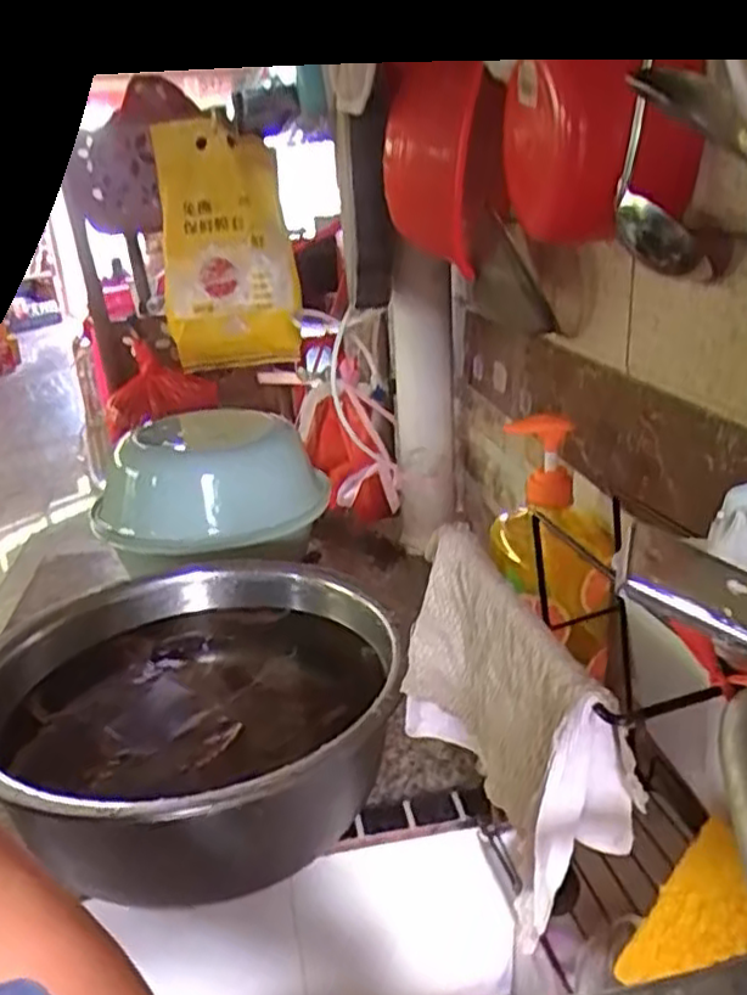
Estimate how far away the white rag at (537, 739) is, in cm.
40.1
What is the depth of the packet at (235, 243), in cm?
125.6
